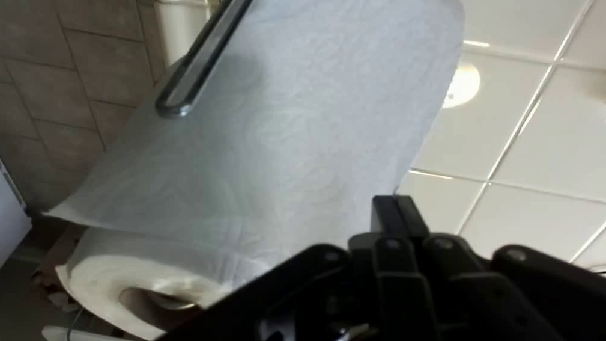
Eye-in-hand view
Let me check the distance from the surface at (509, 122) to the surface at (24, 103). Report lengths in m. No need to be exact.
approximately 2.0 metres
What distance is the surface at (535, 69) from the camera at? Report lengths in m. No need to be exact.
approximately 0.4 metres
Give me the depth of the surface at (509, 122). Report lengths in m. No need to be exact.
approximately 0.4 metres
